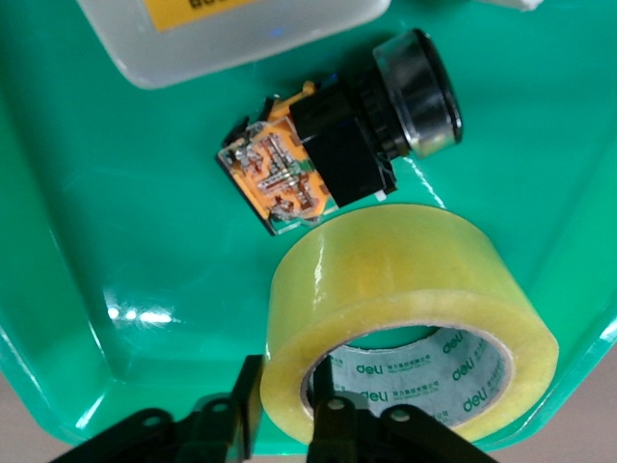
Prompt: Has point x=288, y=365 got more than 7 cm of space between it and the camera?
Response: yes

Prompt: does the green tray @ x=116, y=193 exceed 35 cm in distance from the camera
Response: no

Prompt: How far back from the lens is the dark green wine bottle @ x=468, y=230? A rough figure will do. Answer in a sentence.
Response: I don't see a dark green wine bottle.

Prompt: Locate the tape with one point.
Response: x=405, y=261

